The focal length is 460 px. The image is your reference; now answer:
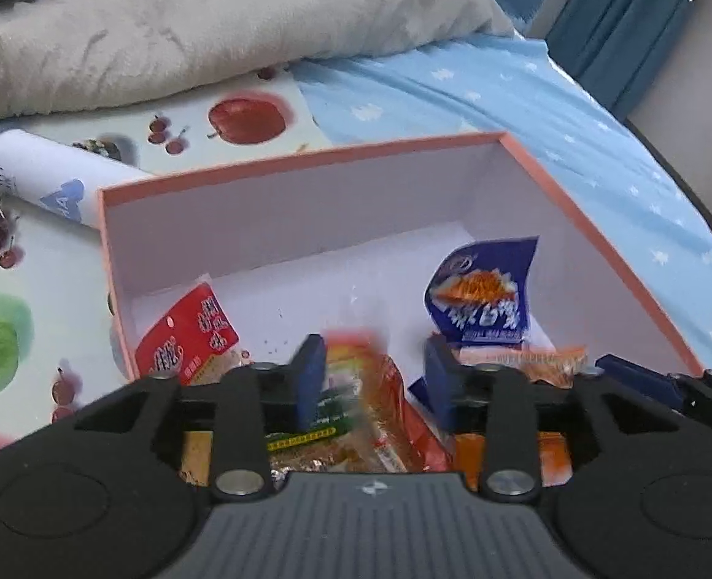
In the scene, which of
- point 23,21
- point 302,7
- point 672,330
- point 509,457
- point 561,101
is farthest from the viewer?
point 561,101

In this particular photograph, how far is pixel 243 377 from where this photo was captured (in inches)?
3.85

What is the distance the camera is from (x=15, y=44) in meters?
0.317

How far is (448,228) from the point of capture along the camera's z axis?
0.450 meters

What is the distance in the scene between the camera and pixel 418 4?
59.1cm

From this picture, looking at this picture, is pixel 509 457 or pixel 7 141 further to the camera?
pixel 7 141

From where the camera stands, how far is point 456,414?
97 millimetres

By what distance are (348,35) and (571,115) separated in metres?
0.424

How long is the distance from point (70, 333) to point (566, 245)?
15.66 inches

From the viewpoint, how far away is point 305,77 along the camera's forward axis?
529 millimetres

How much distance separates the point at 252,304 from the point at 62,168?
192 millimetres

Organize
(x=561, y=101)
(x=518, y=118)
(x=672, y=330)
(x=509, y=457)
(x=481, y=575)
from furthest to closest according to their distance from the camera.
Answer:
(x=561, y=101)
(x=518, y=118)
(x=672, y=330)
(x=509, y=457)
(x=481, y=575)

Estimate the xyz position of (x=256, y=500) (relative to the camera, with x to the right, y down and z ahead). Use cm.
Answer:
(-1.4, 3.1, 6.0)

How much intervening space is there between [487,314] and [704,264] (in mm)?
490

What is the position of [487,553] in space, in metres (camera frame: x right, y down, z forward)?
(0.016, 0.033, 0.048)

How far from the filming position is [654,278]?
1.608 feet

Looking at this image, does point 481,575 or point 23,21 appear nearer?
point 481,575

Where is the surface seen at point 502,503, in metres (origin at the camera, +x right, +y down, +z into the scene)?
(0.021, 0.032, 0.059)

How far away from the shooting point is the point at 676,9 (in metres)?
1.386

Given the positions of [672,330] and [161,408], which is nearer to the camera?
[161,408]

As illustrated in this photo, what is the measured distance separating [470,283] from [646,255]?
34.8 cm

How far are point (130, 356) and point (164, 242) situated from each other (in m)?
0.123

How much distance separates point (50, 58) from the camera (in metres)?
0.345
